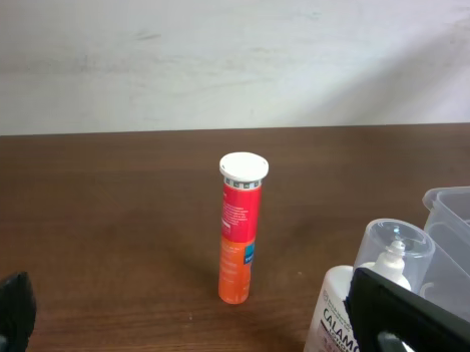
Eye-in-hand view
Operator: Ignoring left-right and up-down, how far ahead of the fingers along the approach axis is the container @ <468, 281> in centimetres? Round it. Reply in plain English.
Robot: Counting only the direction the gripper points, the container @ <468, 281> is ahead of the jaw tips by 11 centimeters.
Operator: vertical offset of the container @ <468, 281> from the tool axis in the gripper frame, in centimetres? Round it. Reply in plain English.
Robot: The TCP, moving up or down in the gripper's frame to center on the container @ <468, 281>, needs to go 11 centimeters down.
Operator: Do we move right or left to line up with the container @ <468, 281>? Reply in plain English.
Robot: For alignment with the container @ <468, 281>, the direction of travel is right.
